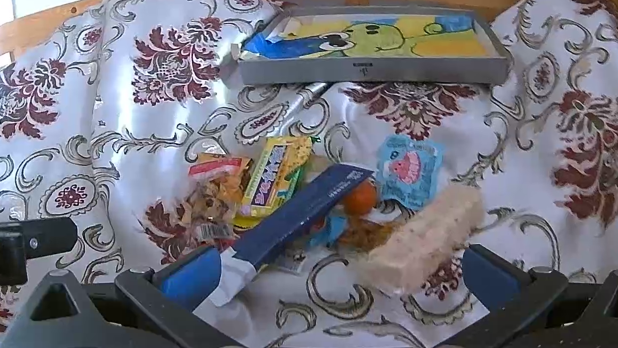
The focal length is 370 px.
| the light blue packet at (x=410, y=164) - width | 6.1 cm. |
